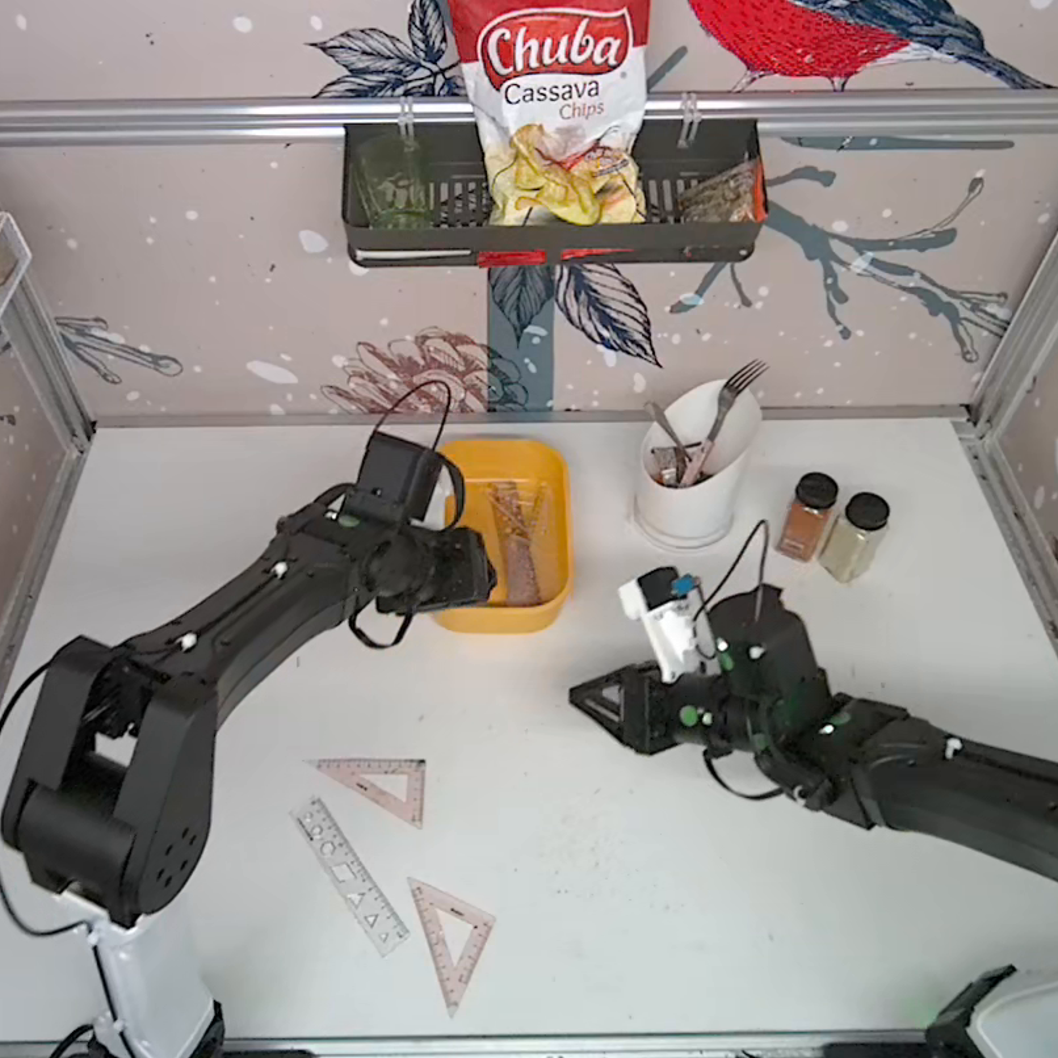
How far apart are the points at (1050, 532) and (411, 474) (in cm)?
84.1
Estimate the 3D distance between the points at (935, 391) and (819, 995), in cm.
77.9
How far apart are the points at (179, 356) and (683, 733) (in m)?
0.800
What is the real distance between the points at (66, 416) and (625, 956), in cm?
92.4
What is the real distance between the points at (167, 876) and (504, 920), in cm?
41.5
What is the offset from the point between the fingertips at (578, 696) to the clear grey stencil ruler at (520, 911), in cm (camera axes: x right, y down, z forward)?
-5.2, 19.0, -0.6
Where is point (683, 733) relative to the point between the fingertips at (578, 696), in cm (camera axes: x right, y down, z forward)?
7.4, 1.0, -9.3
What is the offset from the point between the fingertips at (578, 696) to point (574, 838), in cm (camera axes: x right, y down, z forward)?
0.0, 13.9, 3.3
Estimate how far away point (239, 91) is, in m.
0.937
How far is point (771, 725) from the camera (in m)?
0.679
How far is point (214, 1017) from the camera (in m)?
0.667
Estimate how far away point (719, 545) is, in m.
1.094
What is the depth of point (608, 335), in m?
1.203
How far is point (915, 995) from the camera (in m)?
0.794
